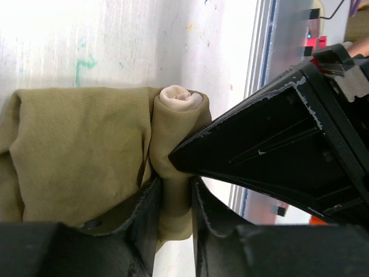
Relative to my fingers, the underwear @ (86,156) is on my left.
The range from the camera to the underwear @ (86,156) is 98 mm.
